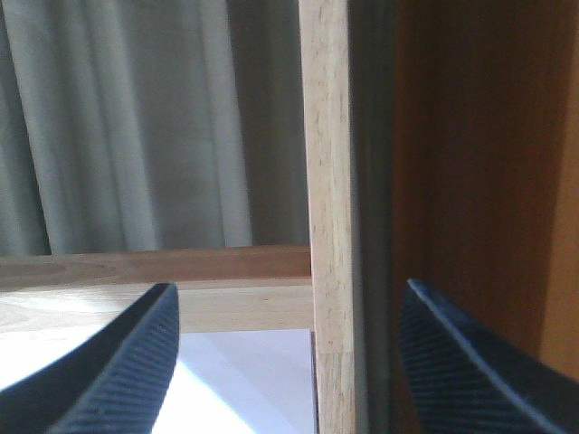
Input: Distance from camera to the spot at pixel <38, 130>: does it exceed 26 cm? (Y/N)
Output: Y
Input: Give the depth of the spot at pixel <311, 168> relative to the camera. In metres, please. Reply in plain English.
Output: The spot at pixel <311, 168> sits 0.15 m from the camera.
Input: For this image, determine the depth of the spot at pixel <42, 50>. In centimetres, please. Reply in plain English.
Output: The spot at pixel <42, 50> appears at a camera distance of 53 cm.
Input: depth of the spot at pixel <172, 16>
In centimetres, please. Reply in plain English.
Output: Measured from the camera, the spot at pixel <172, 16> is 54 cm away.
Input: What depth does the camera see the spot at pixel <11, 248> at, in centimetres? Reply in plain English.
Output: The depth of the spot at pixel <11, 248> is 59 cm.
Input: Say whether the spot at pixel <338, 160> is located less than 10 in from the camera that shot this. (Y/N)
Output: Y
